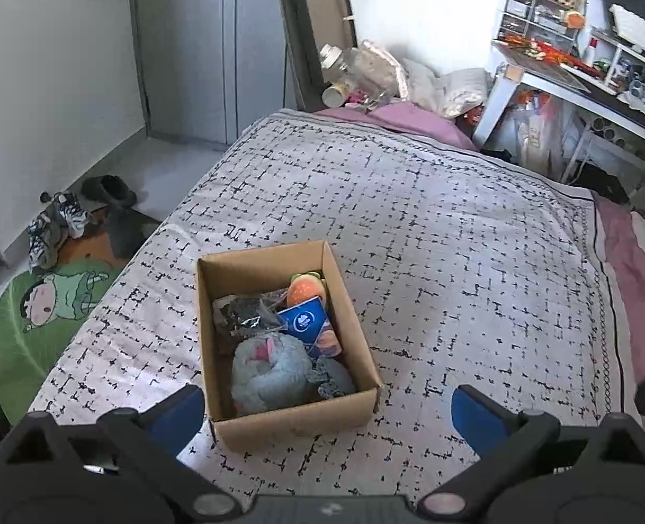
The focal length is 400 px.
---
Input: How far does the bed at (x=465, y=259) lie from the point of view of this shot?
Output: 57.5cm.
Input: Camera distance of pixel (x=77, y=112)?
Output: 127.9cm.
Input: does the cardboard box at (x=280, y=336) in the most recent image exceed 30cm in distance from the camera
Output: Yes.
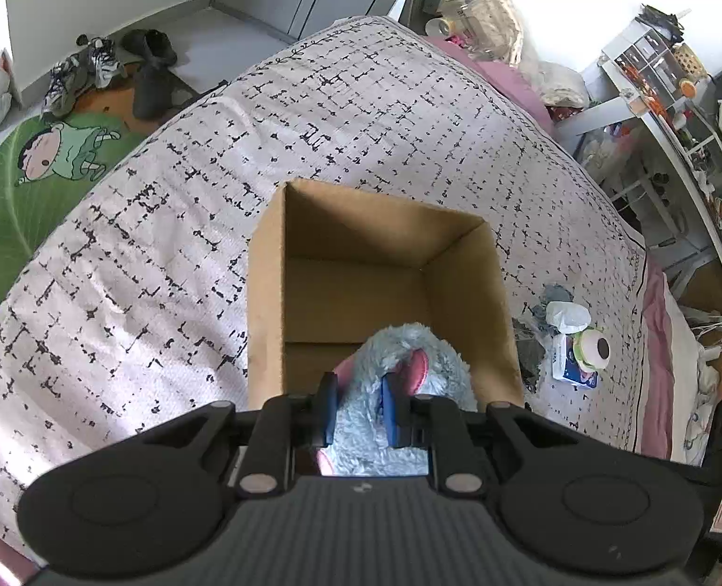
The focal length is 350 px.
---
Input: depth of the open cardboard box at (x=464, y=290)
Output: 27.0cm.
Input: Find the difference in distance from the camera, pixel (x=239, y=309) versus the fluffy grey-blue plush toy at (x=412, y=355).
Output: 10.5cm.
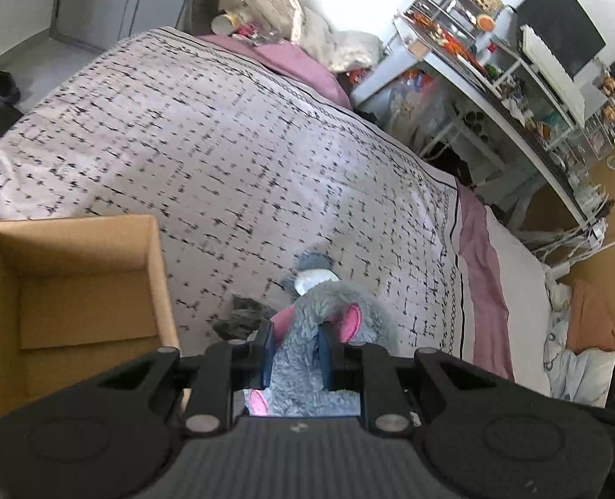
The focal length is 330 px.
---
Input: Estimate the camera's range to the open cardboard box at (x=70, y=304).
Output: 24.3cm.
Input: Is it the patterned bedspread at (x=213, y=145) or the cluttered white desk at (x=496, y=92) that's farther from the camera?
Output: The cluttered white desk.
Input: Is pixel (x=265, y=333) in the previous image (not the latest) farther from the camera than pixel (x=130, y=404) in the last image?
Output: Yes.
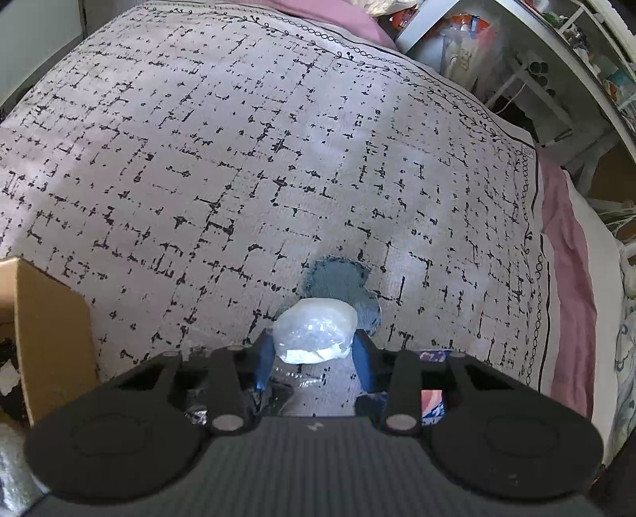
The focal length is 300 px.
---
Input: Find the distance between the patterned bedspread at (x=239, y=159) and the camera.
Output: 24.2cm.
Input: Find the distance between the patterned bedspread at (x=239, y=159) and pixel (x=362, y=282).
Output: 14.9cm.
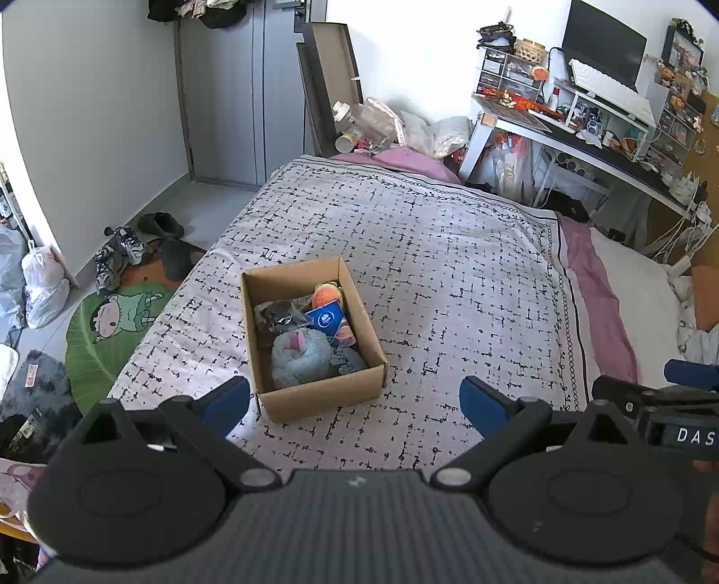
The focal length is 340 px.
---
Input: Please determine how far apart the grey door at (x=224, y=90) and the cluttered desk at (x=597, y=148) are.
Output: 160.9cm.
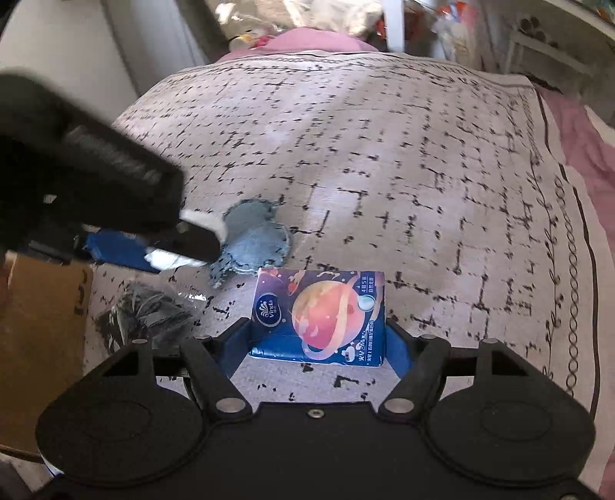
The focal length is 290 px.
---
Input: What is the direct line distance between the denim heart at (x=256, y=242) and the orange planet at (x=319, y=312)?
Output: 8.3cm.
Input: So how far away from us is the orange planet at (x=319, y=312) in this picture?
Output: 12.9cm.
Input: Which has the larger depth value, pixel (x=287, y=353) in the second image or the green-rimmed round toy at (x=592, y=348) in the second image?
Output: The green-rimmed round toy at (x=592, y=348) in the second image.
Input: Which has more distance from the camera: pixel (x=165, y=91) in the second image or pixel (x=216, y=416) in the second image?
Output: Pixel (x=165, y=91) in the second image.
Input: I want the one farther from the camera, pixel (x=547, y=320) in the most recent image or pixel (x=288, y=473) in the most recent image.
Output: Pixel (x=547, y=320) in the most recent image.
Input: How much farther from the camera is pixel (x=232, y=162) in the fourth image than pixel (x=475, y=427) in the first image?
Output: 13.1cm.
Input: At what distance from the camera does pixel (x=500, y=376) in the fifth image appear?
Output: 47.8cm.
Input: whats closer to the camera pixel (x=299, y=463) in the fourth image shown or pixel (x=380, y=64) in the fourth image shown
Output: Pixel (x=299, y=463) in the fourth image shown.
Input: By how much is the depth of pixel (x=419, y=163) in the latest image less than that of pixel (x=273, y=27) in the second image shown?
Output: 86.2cm.
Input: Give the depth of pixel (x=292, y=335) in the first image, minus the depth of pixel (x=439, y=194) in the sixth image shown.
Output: 22.4cm.
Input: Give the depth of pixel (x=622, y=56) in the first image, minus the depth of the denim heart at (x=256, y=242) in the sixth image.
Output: 59.0cm.
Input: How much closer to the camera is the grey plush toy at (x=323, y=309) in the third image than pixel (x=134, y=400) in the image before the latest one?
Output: 24.7cm.
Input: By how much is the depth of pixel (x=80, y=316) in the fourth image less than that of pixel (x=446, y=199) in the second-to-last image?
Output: 66.9cm.
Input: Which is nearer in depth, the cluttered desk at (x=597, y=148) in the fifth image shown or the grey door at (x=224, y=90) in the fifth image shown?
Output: The cluttered desk.
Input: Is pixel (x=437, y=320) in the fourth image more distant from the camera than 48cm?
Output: No.
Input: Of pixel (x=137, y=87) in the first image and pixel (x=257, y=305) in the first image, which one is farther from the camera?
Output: Pixel (x=137, y=87) in the first image.
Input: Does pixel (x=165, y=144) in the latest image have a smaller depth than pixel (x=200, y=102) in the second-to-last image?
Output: Yes.
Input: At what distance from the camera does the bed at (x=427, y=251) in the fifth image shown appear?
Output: 66.6cm.
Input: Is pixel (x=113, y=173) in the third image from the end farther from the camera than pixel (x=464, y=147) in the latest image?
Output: No.
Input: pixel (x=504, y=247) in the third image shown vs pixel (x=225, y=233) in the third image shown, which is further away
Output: Pixel (x=504, y=247) in the third image shown.
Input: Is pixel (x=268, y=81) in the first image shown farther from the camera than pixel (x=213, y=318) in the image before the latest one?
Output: Yes.
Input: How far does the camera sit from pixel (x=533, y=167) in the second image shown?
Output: 51.5cm.
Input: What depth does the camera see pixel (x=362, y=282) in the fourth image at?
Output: 21.0cm.
